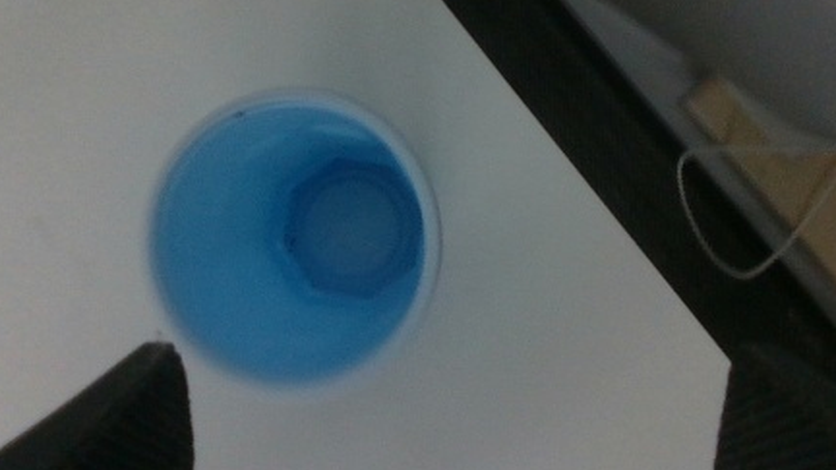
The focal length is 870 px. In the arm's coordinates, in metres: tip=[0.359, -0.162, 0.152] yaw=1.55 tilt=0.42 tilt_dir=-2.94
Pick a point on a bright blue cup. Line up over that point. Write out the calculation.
Bright blue cup: pixel (295, 242)
Spot straight below the gripper: (475, 317)
Gap right in the image ≈ -0.055 m
Gap up in the image ≈ 0.023 m
Image right, in the arm's axes = (cos(yaw), sin(yaw)) = (cos(1.55), sin(1.55)) = (0.021, 1.000)
Image up, in the arm's axes = (-sin(yaw), cos(yaw)) = (-1.000, 0.021)
Move = gap right × image right + gap up × image up = -0.055 × (0.021, 1.000) + 0.023 × (-1.000, 0.021) = (-0.024, -0.055) m
Goal = tip + move = (0.359, -0.162) + (-0.024, -0.055) = (0.335, -0.217) m
Distance to move = √((-0.024)² + (-0.055)²) = 0.060 m
Lined up already (within 0.02 m)? 0.060 ≥ 0.02, so no
